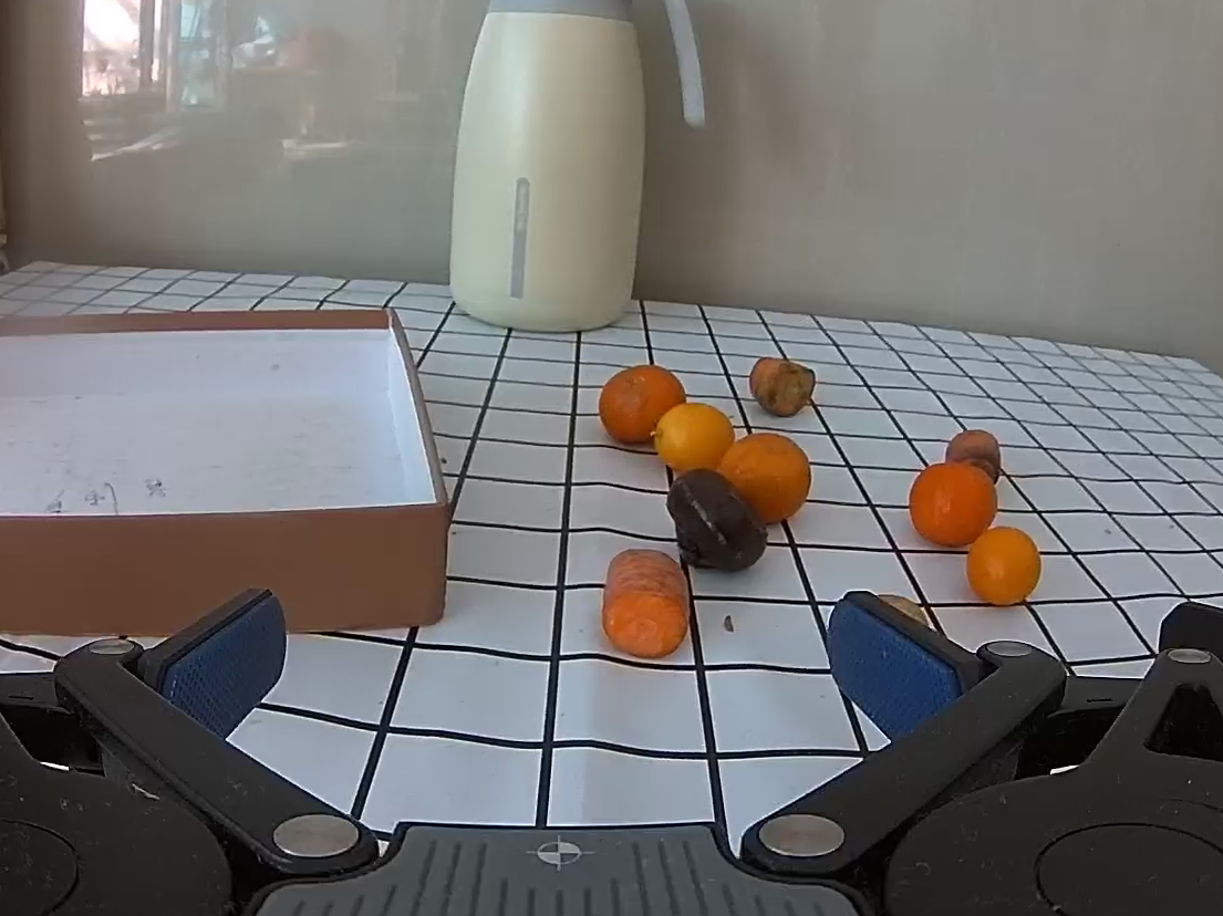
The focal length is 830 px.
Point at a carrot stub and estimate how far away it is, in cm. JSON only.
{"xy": [643, 590], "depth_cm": 25.5}
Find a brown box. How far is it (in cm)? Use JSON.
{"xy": [9, 475], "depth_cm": 31.6}
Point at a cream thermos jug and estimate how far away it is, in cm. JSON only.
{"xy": [550, 151], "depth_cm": 51.8}
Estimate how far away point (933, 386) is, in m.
0.521
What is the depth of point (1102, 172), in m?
0.625
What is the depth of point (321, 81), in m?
0.642
